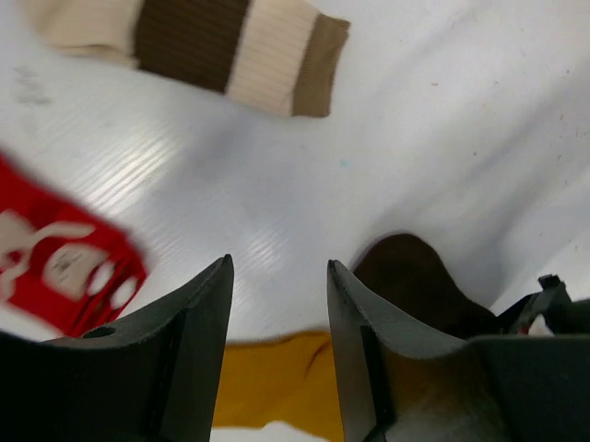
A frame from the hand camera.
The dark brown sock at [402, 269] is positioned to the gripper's right.
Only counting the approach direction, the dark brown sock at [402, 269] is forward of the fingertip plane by 0.09 m.
